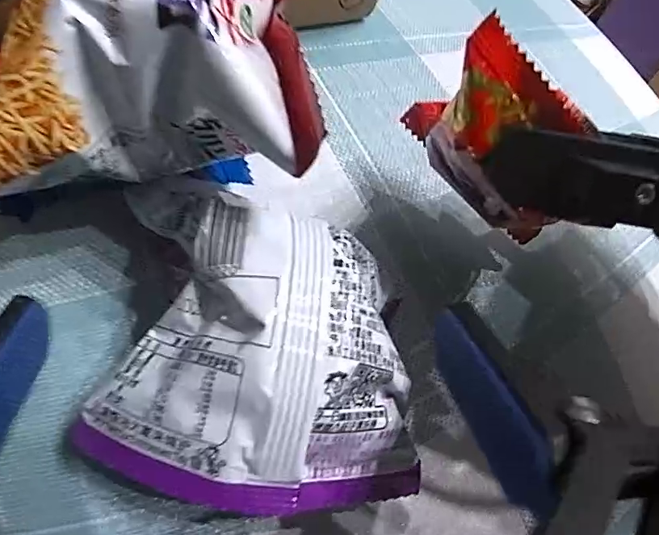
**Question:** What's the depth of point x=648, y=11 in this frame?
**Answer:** About 1316 millimeters from the camera.

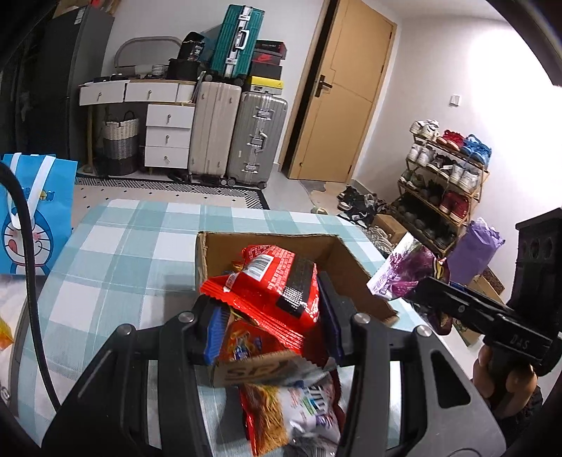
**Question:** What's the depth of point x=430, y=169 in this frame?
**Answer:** About 1555 millimeters from the camera.

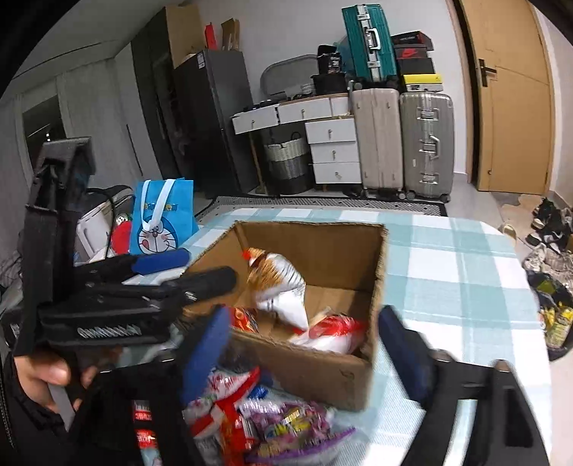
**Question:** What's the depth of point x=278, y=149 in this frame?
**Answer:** About 1928 millimeters from the camera.

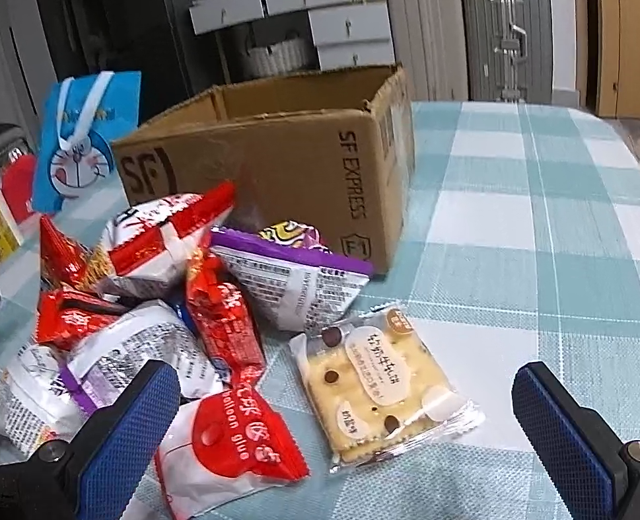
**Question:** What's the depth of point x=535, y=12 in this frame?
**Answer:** About 1302 millimeters from the camera.

